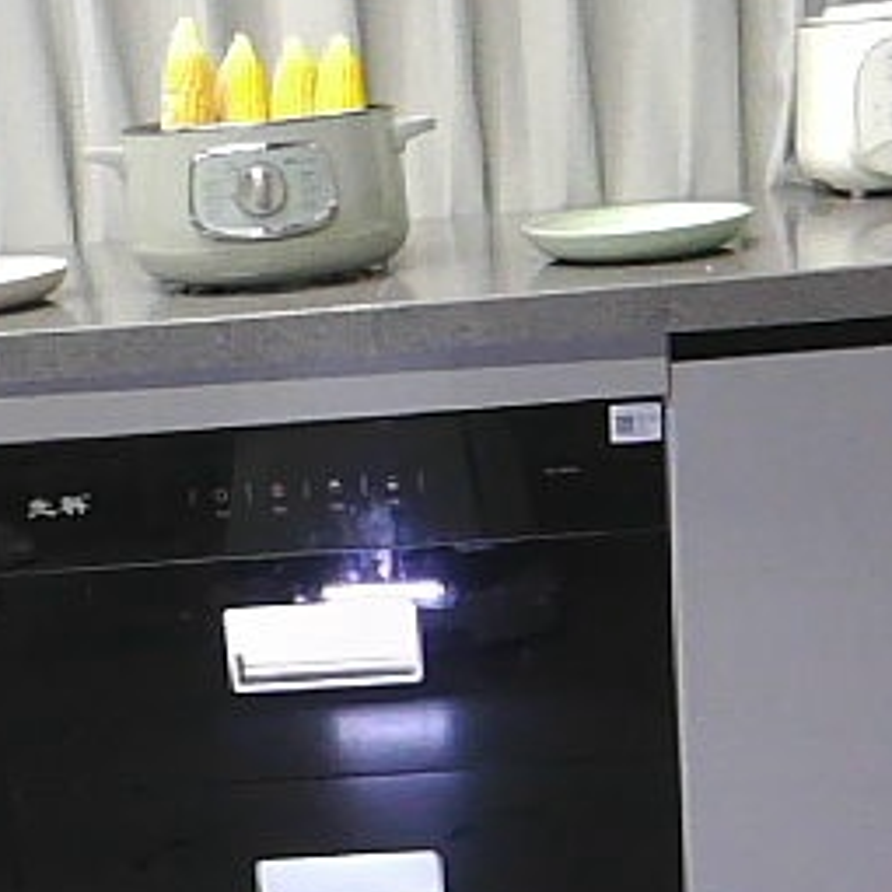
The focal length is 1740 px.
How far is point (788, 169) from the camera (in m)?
1.91
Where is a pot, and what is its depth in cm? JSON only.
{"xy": [288, 201], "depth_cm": 142.0}
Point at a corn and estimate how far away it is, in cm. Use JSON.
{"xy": [295, 68], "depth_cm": 158.5}
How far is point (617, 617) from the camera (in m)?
1.45
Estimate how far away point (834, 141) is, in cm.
173.3
